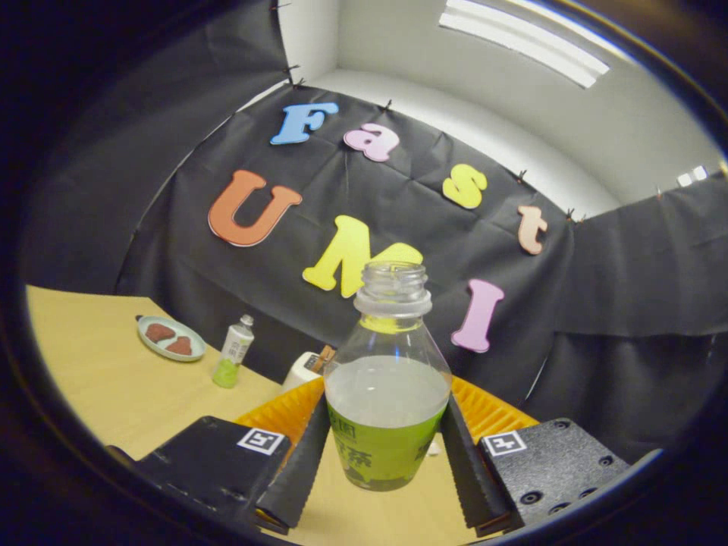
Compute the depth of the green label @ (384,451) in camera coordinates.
Its depth is about 3.5 inches.
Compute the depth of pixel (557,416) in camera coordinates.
Its depth is about 21.2 inches.
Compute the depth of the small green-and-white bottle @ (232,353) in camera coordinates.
Its depth is about 18.7 inches.
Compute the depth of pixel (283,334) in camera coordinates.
Its depth is about 27.8 inches.
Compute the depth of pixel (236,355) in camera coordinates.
Its depth is about 18.9 inches.
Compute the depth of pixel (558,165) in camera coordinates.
Its depth is about 39.1 inches.
